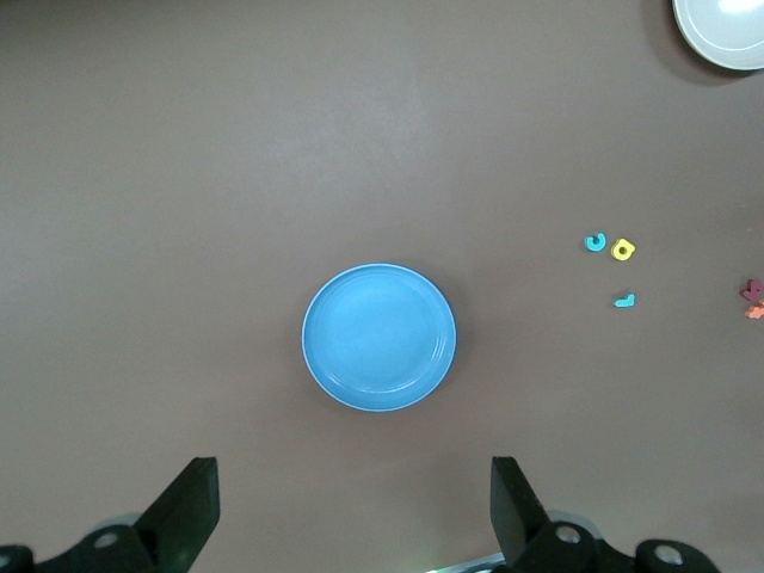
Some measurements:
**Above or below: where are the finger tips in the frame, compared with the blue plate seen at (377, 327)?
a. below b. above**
a

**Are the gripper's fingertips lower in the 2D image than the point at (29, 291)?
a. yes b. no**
a

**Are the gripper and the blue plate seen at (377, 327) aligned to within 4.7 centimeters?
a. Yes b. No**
a

